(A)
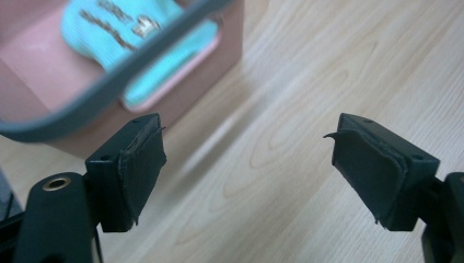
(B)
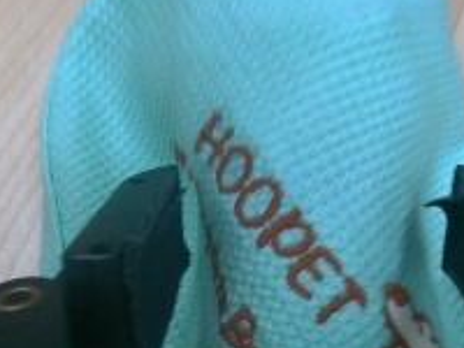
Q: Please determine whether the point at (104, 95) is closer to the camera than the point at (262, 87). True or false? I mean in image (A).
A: true
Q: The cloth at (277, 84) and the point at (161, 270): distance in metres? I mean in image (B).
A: 0.042
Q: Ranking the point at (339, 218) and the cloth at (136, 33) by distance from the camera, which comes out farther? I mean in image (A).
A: cloth at (136, 33)
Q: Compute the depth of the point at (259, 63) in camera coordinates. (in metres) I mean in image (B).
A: 0.101
